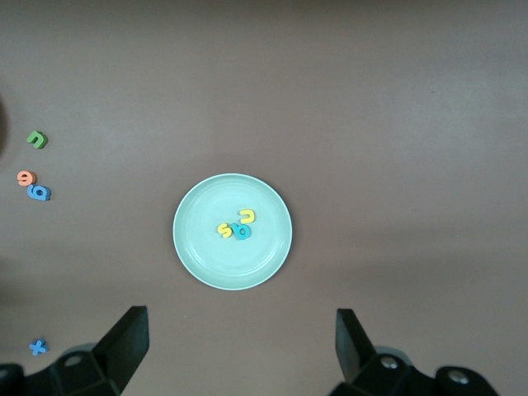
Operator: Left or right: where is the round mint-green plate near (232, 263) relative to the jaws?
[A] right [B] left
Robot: [B] left
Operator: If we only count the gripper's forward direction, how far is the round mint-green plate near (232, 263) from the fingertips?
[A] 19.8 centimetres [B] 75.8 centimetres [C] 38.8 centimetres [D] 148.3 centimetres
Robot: [C] 38.8 centimetres
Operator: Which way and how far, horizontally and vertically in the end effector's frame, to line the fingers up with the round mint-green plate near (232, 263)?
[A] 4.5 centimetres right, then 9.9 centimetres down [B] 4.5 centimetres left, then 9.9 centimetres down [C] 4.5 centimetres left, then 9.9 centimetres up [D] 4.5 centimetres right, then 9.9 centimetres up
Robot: [B] 4.5 centimetres left, then 9.9 centimetres down
